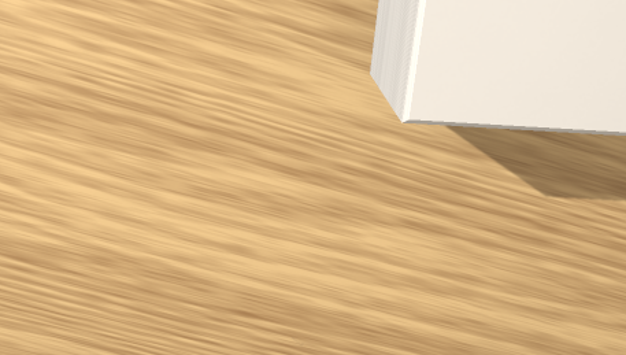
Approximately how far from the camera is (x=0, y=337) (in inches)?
7.35

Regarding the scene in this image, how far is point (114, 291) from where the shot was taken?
0.603 feet

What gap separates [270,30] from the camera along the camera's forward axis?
0.535 ft

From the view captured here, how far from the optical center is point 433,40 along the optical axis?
0.405 ft

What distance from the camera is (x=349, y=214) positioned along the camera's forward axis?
181 mm

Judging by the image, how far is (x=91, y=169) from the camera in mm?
172

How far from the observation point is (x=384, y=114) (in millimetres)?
172
